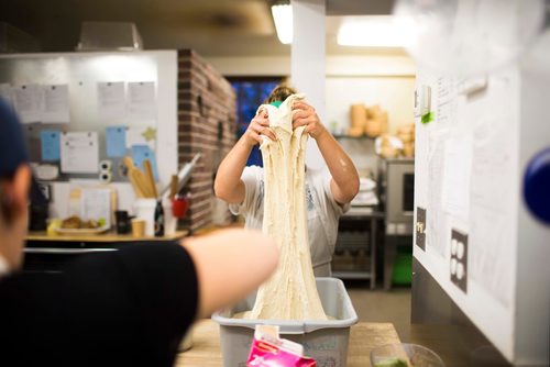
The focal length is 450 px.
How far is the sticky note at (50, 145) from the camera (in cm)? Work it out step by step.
Edge pixels: (50, 130), (49, 161)
Real span ≈ 25.0 cm
Apparent span = √((50 − 49)² + (161 − 130)²) = 31 px
Distance = focal length × real span / apparent span = 450 × 25.0 / 31 = 362.9 cm
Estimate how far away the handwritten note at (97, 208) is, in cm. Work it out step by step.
Edge pixels: (106, 188), (106, 228)
Real span ≈ 30.9 cm
Apparent span = 228 − 188 = 40 px
Distance = focal length × real span / apparent span = 450 × 30.9 / 40 = 347.6 cm
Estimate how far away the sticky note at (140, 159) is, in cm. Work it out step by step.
Edge pixels: (132, 145), (157, 180)
Real span ≈ 33.1 cm
Apparent span = √((157 − 132)² + (180 − 145)²) = 43 px
Distance = focal length × real span / apparent span = 450 × 33.1 / 43 = 346.4 cm
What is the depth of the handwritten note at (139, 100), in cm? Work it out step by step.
Edge pixels: (141, 81), (141, 118)
Real span ≈ 28.1 cm
Apparent span = 118 − 81 = 37 px
Distance = focal length × real span / apparent span = 450 × 28.1 / 37 = 341.8 cm
